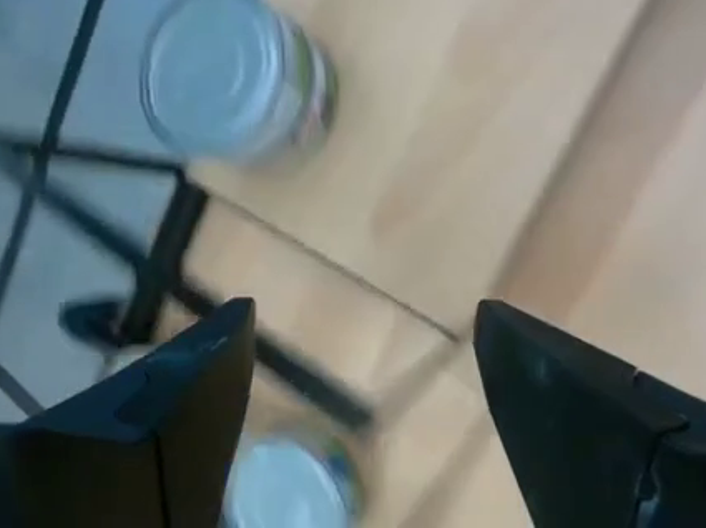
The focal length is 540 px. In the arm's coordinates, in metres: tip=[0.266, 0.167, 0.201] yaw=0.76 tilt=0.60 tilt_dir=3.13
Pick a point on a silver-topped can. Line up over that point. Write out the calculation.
Silver-topped can: at (230, 72)
Spot straight below the gripper: (495, 288)
Error right in the picture ≈ -0.097 m
Error up in the picture ≈ 0.101 m
Picture right, in the arm's axes = (cos(yaw), sin(yaw)) = (cos(0.76), sin(0.76)) = (0.725, 0.689)
Picture up, in the arm's axes = (-sin(yaw), cos(yaw)) = (-0.689, 0.725)
Move = error right * picture right + error up * picture up = -0.097 * (0.725, 0.689) + 0.101 * (-0.689, 0.725) = (-0.140, 0.006) m
Goal = tip + move = (0.266, 0.167) + (-0.140, 0.006) = (0.126, 0.173) m
Distance to move = sqrt((-0.140)^2 + 0.006^2) = 0.140 m
Lined up already (within 0.02 m)? 0.140 >= 0.02, so no
